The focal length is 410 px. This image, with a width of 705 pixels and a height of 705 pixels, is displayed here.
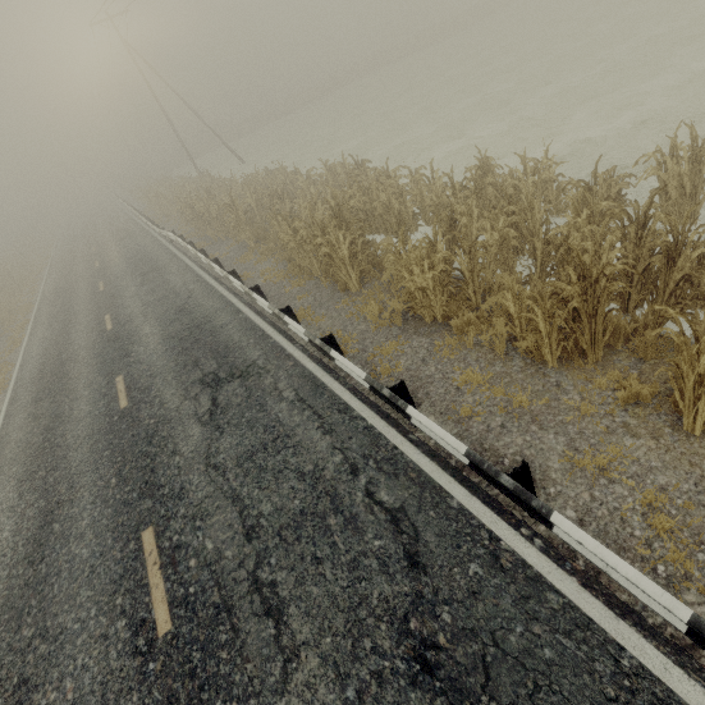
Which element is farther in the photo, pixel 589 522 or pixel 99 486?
pixel 99 486

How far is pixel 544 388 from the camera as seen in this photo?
19.0 feet

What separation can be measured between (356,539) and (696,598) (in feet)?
10.6

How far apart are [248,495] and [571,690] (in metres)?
4.31

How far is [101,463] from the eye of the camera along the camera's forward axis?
26.9 ft

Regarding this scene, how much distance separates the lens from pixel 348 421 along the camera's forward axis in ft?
21.5

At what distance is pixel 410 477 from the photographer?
5.37 metres

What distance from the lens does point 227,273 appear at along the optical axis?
1159 cm

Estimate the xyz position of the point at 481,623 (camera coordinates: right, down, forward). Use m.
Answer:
(1.20, 2.51, 3.90)

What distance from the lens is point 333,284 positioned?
10.7m

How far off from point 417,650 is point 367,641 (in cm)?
50

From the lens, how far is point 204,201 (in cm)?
1841

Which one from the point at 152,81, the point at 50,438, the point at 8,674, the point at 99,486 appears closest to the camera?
the point at 8,674

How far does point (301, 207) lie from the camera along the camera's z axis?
13494 millimetres

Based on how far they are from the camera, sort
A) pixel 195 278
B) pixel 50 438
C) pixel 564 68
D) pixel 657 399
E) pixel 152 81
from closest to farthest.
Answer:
1. pixel 657 399
2. pixel 50 438
3. pixel 195 278
4. pixel 564 68
5. pixel 152 81

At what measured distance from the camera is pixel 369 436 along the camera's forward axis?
615cm

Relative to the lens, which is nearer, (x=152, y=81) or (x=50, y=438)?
(x=50, y=438)

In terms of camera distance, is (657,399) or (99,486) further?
(99,486)

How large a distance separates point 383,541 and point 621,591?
7.68ft

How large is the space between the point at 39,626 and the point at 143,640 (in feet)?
6.72

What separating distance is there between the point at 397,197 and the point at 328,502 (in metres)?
9.25
